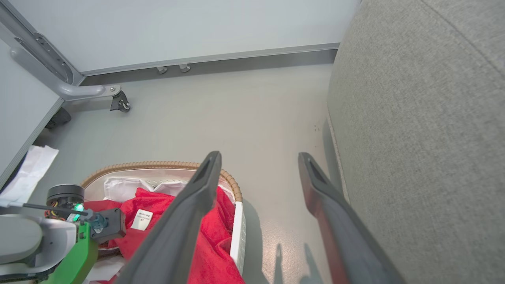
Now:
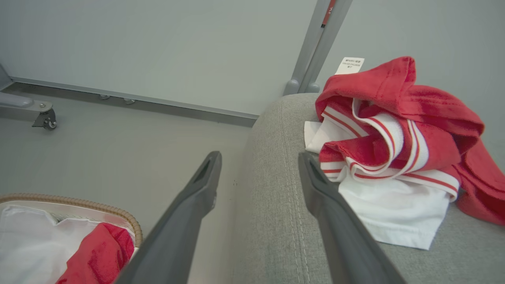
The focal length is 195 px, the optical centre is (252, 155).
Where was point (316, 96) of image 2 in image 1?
out of view
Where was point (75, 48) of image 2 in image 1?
[125, 20]
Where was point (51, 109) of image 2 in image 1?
[121, 91]
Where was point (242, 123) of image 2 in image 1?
[309, 60]
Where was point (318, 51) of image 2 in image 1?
out of view
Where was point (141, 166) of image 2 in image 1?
[213, 128]
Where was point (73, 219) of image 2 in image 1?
[167, 184]
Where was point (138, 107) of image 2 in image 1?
[196, 72]
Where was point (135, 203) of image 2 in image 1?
hidden
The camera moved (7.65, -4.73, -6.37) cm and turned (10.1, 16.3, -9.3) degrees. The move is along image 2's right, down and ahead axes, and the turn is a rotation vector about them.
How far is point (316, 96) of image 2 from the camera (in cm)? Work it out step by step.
In image 1: out of view, so can't triangulate
Estimated depth ≈ 34.8 cm
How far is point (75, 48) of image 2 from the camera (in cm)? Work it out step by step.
In image 1: (125, 20)
Lens distortion: too large to triangulate
Estimated depth ≈ 56.7 cm
